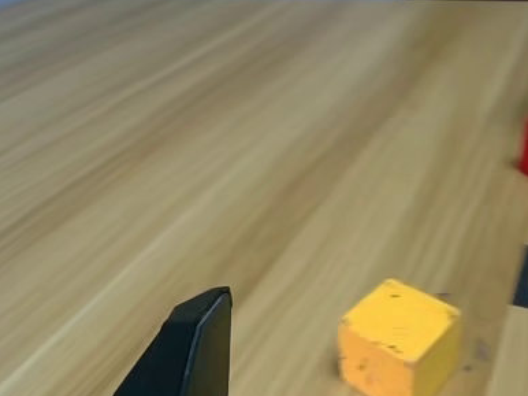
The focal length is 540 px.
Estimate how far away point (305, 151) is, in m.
0.442
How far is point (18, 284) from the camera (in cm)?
33.0
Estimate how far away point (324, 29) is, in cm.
68.3
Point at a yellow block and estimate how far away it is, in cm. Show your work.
Location: (398, 344)
Edge pixels: (364, 395), (430, 294)
Size in pixels = √((430 - 364)² + (395 - 294)²) = 121 px
Real size ≈ 5.4 cm
Distance = focal length × real size / size in pixels = 540 × 5.4 / 121 = 24.1 cm
